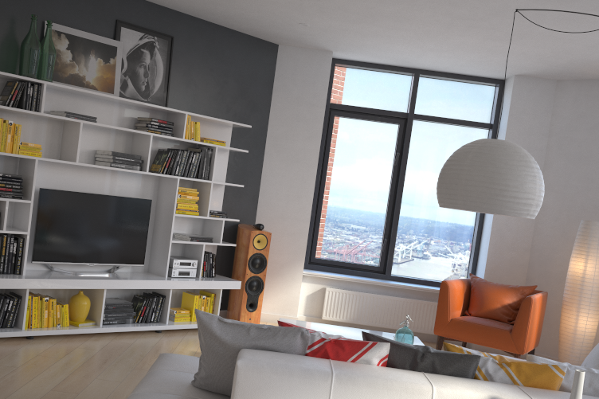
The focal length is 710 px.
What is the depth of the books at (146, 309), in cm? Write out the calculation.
Edges: (148, 293), (143, 322)
Real size ≈ 27.2 cm
Size in pixels = √((148 − 143)² + (322 − 293)²) = 29 px
Distance = focal length × real size / size in pixels = 710 × 27.2 / 29 = 665.9 cm
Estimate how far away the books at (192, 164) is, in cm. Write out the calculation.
Edges: (196, 152), (190, 177)
Real size ≈ 24.9 cm
Size in pixels = √((196 − 190)² + (177 − 152)²) = 26 px
Distance = focal length × real size / size in pixels = 710 × 24.9 / 26 = 680.0 cm
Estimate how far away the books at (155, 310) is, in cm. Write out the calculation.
Edges: (157, 296), (153, 322)
Real size ≈ 24.4 cm
Size in pixels = √((157 − 153)² + (322 − 296)²) = 26 px
Distance = focal length × real size / size in pixels = 710 × 24.4 / 26 = 666.3 cm
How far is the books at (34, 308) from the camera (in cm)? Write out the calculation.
Edges: (35, 294), (34, 328)
Real size ≈ 27.7 cm
Size in pixels = √((35 − 34)² + (328 − 294)²) = 34 px
Distance = focal length × real size / size in pixels = 710 × 27.7 / 34 = 578.4 cm
